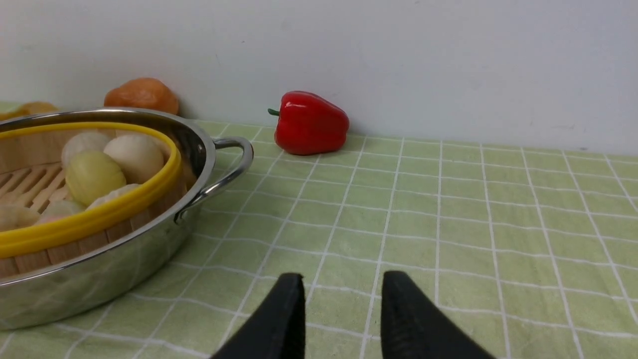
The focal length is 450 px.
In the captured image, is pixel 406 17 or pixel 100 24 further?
pixel 100 24

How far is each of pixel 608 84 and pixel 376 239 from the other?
1.081 feet

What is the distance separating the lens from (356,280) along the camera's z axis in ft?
1.220

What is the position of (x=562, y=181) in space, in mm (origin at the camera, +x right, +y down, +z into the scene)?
(259, -7, 502)

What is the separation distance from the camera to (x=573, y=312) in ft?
1.120

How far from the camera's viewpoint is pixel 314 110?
52.4cm

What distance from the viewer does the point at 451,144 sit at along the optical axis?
22.93 inches

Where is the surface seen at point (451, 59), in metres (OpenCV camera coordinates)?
(0.144, -0.151, 0.532)

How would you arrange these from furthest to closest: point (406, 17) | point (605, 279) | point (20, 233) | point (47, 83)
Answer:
1. point (47, 83)
2. point (406, 17)
3. point (605, 279)
4. point (20, 233)

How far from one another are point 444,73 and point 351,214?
221 millimetres

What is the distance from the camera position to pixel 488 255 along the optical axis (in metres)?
0.398

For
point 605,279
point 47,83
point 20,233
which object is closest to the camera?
point 20,233

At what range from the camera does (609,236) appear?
0.419 meters

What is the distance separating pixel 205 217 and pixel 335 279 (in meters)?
0.156

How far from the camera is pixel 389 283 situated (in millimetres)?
108

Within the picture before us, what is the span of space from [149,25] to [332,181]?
32.1 cm

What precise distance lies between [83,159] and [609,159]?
56.7cm

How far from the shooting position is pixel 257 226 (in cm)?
43.6

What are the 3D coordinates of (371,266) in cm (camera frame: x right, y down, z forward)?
(3.7, 6.7, 38.7)

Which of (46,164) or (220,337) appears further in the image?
(46,164)

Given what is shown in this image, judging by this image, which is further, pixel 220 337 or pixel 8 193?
pixel 8 193

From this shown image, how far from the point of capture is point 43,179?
45.3cm

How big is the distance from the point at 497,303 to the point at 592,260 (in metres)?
0.109
